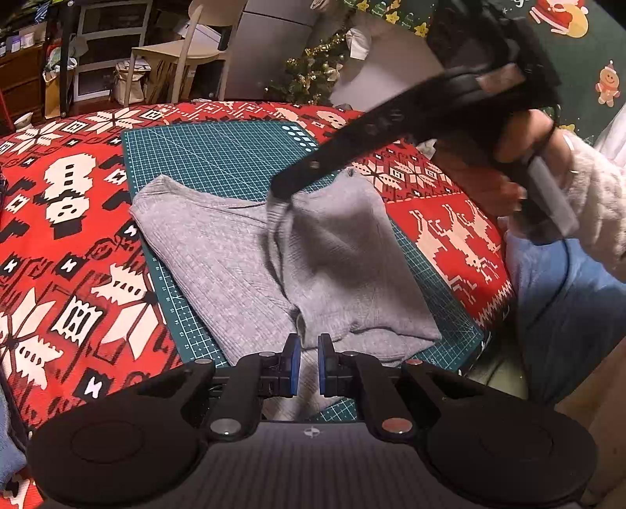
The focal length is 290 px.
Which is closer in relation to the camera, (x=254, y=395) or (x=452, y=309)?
(x=254, y=395)

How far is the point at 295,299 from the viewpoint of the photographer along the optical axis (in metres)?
0.219

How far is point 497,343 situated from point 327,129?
468mm

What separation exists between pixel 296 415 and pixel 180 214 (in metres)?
0.178

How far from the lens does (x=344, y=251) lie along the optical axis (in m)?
0.265

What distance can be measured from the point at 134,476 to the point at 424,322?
0.266 meters

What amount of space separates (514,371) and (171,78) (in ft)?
6.020

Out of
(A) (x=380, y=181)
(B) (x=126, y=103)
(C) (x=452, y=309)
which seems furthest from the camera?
(B) (x=126, y=103)

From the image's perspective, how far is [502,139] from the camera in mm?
136

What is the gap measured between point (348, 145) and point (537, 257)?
0.417 meters

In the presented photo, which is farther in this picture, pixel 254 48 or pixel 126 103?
pixel 254 48

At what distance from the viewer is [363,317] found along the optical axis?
0.769ft

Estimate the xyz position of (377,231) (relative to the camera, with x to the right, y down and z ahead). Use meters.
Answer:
(0.070, -0.044, 0.306)

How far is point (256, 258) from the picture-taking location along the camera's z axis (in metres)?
0.230

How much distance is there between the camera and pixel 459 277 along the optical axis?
35.6 cm

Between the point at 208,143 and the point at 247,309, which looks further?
the point at 208,143

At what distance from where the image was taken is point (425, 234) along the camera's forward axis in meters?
0.389

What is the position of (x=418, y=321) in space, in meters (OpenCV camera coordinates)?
(0.099, 0.045, 0.260)

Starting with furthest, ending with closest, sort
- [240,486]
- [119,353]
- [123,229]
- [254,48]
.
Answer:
[254,48] → [123,229] → [119,353] → [240,486]

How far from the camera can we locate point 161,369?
0.167 meters

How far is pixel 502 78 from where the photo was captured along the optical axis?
10.7cm

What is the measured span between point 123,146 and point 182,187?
0.479ft

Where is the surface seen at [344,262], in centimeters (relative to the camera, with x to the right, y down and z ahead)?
(2.8, -1.0, 25.9)
